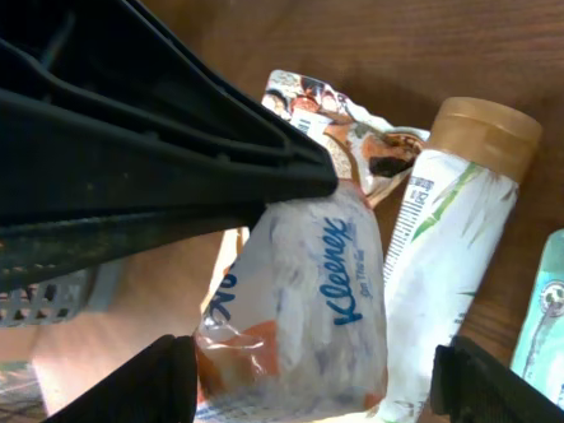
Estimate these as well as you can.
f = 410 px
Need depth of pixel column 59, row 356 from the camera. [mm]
676
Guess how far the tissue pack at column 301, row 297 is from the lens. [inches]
3.5
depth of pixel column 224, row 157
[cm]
7.8
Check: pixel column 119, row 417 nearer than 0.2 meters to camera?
yes
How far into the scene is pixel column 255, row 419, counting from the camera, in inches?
3.6
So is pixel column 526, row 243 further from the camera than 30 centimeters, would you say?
no
